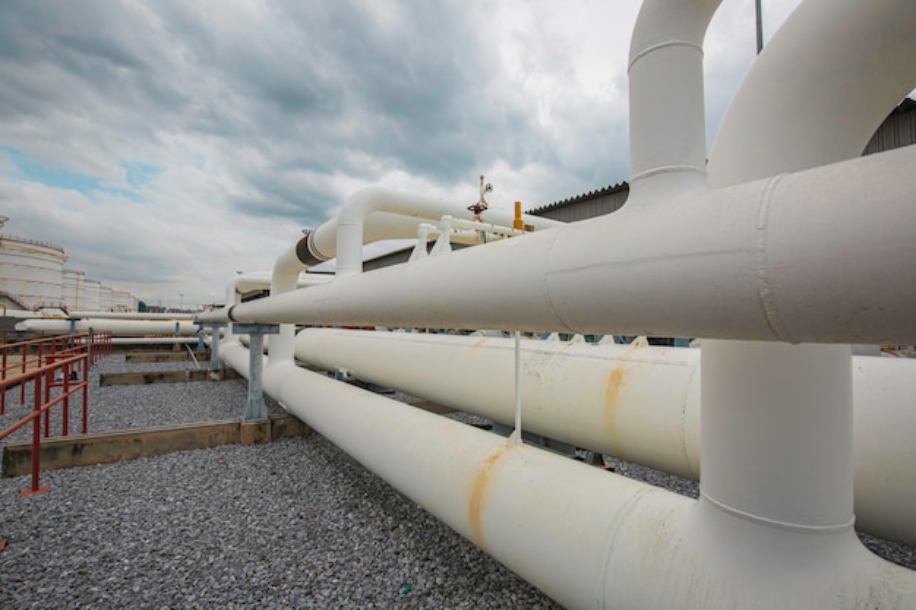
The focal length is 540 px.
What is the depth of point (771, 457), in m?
2.07
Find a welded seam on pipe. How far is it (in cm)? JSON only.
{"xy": [764, 265], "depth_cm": 158.4}
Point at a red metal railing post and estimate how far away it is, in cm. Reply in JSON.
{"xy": [35, 443], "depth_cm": 462.4}
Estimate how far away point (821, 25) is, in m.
1.87
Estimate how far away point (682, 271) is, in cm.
173.2
